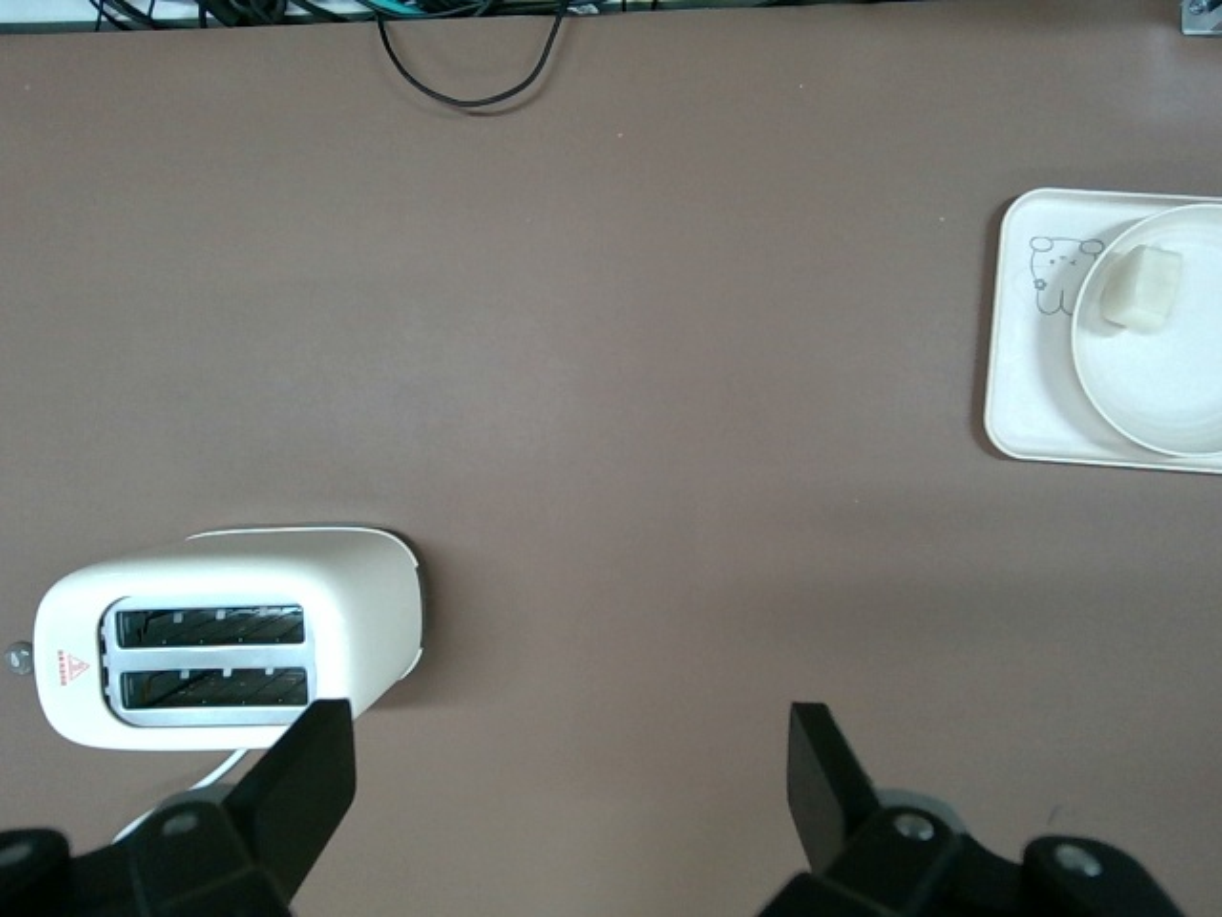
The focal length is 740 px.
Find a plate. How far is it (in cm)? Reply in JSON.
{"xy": [1152, 383], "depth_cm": 60.4}
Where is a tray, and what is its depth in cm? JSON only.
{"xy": [1041, 419], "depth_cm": 60.8}
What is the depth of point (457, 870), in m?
0.65
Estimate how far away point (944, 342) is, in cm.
61.3
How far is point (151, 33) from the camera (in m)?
0.63
